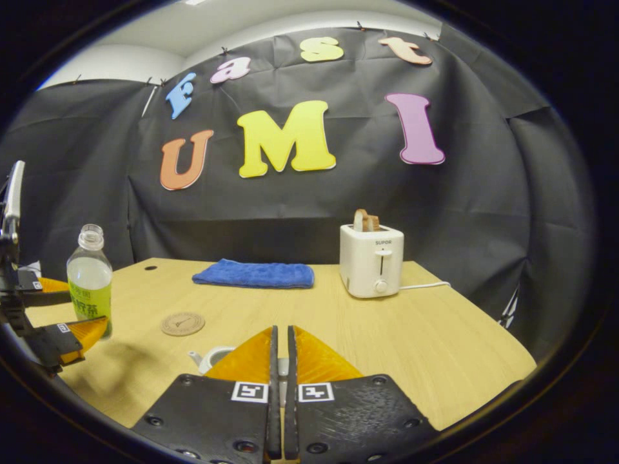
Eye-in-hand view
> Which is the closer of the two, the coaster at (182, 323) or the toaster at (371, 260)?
The coaster.
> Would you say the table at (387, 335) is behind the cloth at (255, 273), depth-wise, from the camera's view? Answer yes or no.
No.
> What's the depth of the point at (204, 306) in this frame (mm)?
387 mm.
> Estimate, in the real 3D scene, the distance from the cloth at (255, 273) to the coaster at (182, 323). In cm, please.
27.8 cm.
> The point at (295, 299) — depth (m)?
0.451 m.
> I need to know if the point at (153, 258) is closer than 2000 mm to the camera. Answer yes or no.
Yes.
